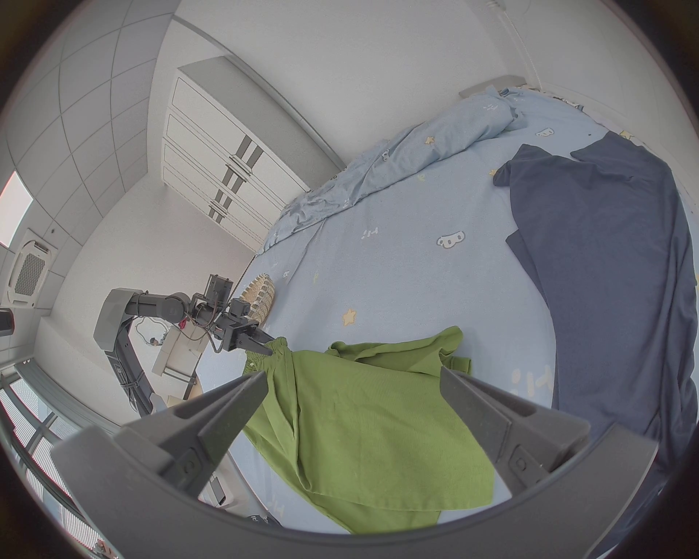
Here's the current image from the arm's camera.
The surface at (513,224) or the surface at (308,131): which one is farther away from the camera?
The surface at (308,131) is the farther one.
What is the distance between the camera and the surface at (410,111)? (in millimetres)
I'd estimate 1057 mm.
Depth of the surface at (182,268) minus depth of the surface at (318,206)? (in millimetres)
1630 mm more distance.
